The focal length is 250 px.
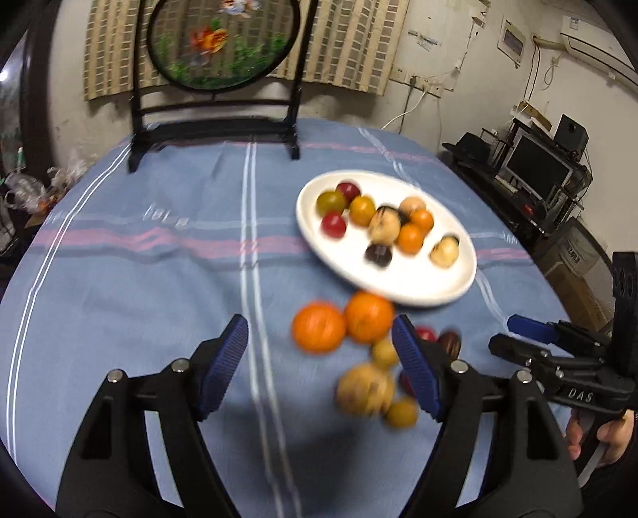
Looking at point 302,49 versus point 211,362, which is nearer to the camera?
point 211,362

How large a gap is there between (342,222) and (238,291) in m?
0.143

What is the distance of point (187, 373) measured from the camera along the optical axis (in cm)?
6.7

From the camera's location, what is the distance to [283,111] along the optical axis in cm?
100.2

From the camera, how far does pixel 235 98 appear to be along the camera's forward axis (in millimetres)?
904

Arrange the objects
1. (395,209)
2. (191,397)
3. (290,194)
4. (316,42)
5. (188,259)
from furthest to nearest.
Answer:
(316,42) → (290,194) → (395,209) → (188,259) → (191,397)

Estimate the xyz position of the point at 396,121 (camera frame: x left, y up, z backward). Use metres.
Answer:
(-0.408, 0.690, -1.107)

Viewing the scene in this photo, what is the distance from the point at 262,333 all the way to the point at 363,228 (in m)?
0.197

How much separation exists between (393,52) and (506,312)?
3.478ft

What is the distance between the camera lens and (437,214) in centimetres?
36.8

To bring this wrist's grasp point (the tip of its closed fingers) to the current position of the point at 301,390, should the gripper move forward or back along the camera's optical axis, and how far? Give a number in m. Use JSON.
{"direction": "forward", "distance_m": 0.043}

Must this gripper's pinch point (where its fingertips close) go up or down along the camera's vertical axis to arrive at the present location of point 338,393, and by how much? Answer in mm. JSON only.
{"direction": "down", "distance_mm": 70}

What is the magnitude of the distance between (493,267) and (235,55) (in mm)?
598

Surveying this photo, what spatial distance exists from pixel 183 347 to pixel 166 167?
1.130 feet

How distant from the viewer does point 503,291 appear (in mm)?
293

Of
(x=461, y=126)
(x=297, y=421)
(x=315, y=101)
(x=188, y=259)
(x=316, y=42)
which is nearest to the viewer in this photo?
(x=297, y=421)

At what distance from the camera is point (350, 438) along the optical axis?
0.149 meters

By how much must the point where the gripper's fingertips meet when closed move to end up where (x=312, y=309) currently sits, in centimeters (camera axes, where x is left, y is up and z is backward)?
(0.5, -1.2, -6.6)

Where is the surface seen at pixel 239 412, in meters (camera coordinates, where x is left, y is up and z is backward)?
(0.060, -0.120, -0.149)

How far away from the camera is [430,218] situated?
32.5cm

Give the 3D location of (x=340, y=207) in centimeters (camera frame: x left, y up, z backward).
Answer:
(-2.7, 5.8, -30.8)

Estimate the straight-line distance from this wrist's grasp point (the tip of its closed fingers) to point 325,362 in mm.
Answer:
89

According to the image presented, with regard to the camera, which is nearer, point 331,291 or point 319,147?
point 331,291

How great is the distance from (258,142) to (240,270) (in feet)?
1.219

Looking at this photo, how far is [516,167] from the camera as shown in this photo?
3.595 ft

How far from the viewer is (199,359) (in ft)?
0.250

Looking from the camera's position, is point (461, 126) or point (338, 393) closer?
point (338, 393)
